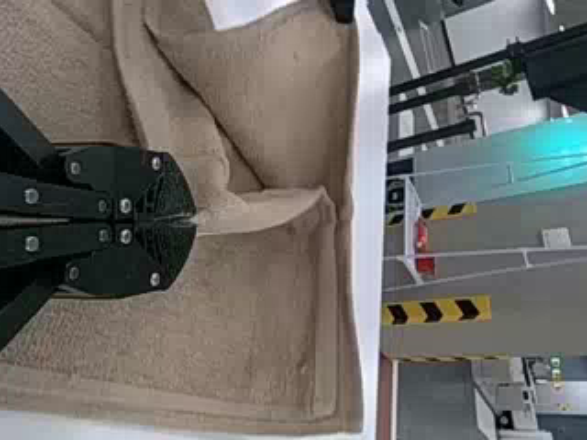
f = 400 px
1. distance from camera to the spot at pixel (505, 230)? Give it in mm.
Roughly 2115 mm from the viewpoint.
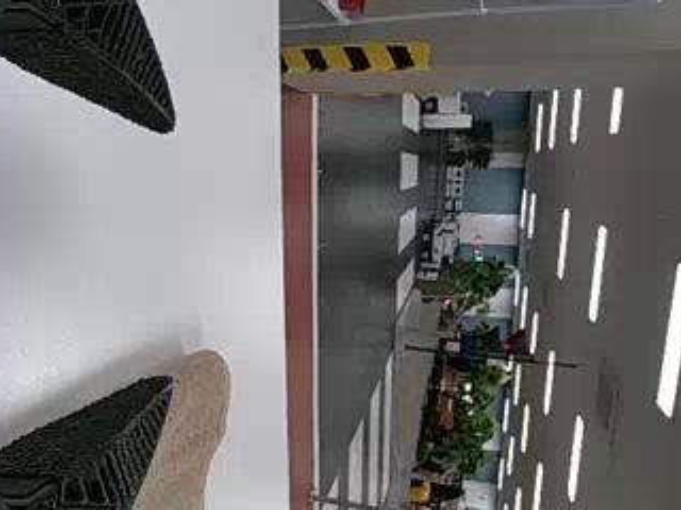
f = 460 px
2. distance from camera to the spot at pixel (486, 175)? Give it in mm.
Roughly 13933 mm from the viewpoint.
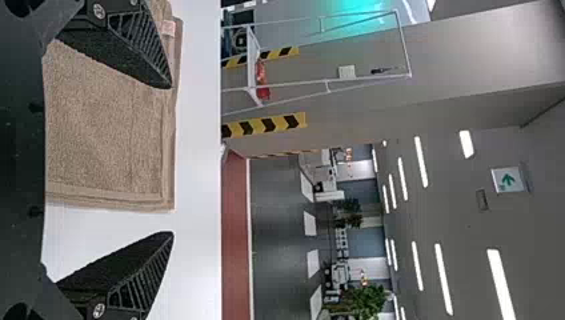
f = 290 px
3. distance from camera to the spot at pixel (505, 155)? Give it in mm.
Roughly 2968 mm from the viewpoint.
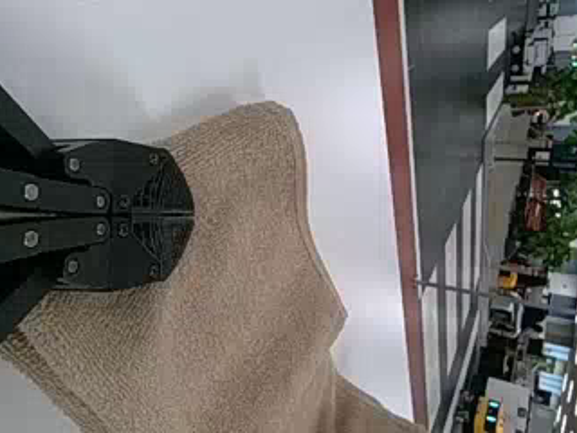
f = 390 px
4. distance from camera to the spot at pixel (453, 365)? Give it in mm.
Roughly 5591 mm from the viewpoint.
